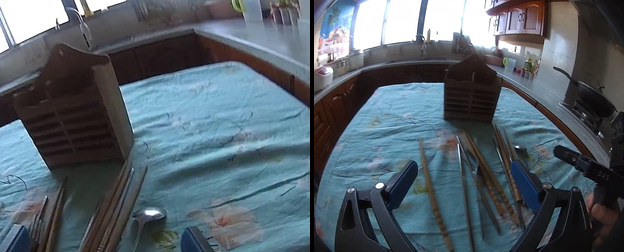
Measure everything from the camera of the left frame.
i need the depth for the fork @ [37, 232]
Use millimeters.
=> 237 millimeters.
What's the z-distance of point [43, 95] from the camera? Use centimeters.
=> 35.0 centimeters.
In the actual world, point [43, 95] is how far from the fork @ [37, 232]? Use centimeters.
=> 21.4 centimeters.
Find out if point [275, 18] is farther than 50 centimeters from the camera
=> Yes.
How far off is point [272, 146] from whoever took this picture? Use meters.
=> 0.284 meters.
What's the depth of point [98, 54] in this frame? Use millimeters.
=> 329 millimeters.
